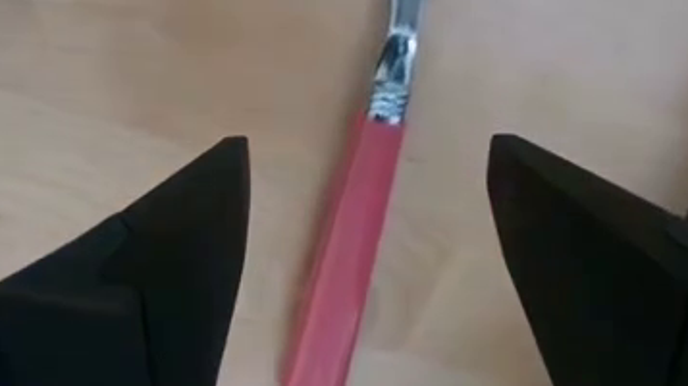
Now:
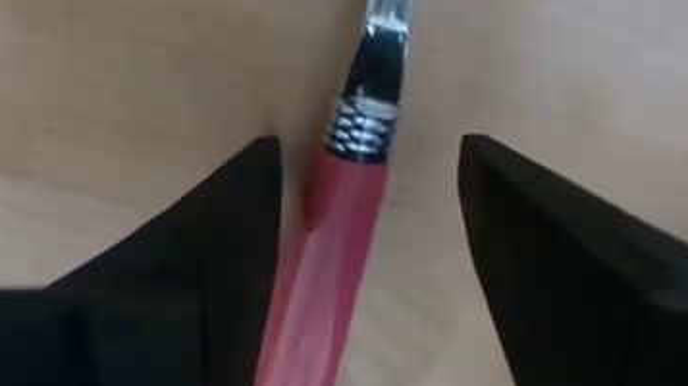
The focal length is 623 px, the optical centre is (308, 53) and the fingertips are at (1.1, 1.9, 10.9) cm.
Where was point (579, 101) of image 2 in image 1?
[541, 86]
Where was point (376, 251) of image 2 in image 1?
[396, 196]
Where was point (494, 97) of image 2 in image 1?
[483, 84]
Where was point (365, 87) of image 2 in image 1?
[386, 73]
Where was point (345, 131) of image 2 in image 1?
[375, 102]
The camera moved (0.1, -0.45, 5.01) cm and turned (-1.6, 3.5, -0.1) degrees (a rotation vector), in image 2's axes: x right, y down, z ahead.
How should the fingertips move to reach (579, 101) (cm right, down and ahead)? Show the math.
Same point in image 1: (541, 86)
Lens distortion: small
Without the rotation = (541, 86) rotated by (1.6, -3.5, 0.1) degrees = (498, 68)
Disparity in x = 498 - 579 = -81 px
Pixels from centre = 498 - 308 = 190 px
Depth = (focal length * move right - pixels from centre * move ahead) / disparity = (623 * 0.1 - 190 * 5.01) / (-81) = (62.3 - 951.9) / (-81) = -889.6 / (-81) = 11.0 cm
Right of the camera = (x - centre x) * depth / focal length = (579 - 308) * 11.0 / 623 = 4.8 cm
Down from the camera = (y - centre y) * depth / focal length = (101 - 53) * 11.0 / 623 = 0.8 cm
Offset = (right, down, depth) - fingertips = (4.8, 0.8, 11.0) - (1.1, 1.9, 10.9) = (3.7, -1.1, 0.1) cm
Between the fingers? maybe
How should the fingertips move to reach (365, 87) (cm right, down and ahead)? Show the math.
Same point in image 1: (386, 73)
Lens distortion: small
Without the rotation = (386, 73) rotated by (1.6, -3.5, 0.1) degrees = (348, 56)
Disparity in y = 56 - 87 = -31 px
Pixels from centre = 56 - 53 = 3 px
Depth = (focal length * move down - pixels from centre * move ahead) / disparity = (623 * (-0.45) - 3 * 5.01) / (-31) = (-280.35 - 15.03) / (-31) = -295.38 / (-31) = 9.5 cm
Right of the camera = (x - centre x) * depth / focal length = (365 - 308) * 9.5 / 623 = 0.9 cm
Down from the camera = (y - centre y) * depth / focal length = (87 - 53) * 9.5 / 623 = 0.5 cm
Offset = (right, down, depth) - fingertips = (0.9, 0.5, 9.5) - (1.1, 1.9, 10.9) = (-0.2, -1.4, -1.4) cm
Between the fingers? maybe
